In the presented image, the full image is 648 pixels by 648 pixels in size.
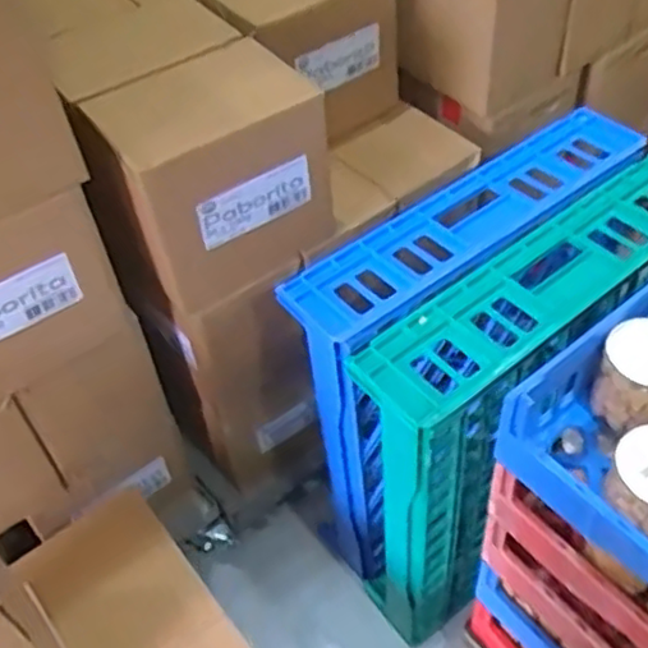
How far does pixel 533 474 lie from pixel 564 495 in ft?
0.130

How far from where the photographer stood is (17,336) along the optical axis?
1058 millimetres

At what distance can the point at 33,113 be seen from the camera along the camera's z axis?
0.887 m

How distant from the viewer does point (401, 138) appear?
1510 mm

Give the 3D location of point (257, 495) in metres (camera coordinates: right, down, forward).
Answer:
(-0.131, 0.338, 1.597)

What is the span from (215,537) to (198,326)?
1.670ft

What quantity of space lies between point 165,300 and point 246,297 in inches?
4.91

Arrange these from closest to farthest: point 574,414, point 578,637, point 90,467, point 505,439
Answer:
1. point 505,439
2. point 574,414
3. point 578,637
4. point 90,467

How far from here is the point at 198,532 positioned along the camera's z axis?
1.580 metres

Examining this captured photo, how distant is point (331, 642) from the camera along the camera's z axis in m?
1.588

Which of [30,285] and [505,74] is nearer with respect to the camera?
[30,285]

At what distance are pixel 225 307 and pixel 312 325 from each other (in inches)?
8.08

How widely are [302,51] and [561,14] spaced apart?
50.8 centimetres

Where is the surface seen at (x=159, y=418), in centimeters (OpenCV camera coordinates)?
(-27.6, 15.7, 134.9)

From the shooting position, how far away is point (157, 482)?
1.446m

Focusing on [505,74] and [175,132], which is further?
[505,74]

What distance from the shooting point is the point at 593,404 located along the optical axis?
0.993 meters

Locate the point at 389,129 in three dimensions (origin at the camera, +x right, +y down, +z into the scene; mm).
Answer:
(126, -376, 1500)

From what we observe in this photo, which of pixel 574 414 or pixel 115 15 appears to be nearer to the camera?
pixel 574 414

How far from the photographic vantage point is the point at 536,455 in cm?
89.6

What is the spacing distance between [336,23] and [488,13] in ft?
0.851

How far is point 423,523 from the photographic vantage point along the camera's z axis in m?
1.140

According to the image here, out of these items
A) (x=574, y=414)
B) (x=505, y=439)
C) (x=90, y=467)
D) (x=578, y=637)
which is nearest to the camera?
(x=505, y=439)
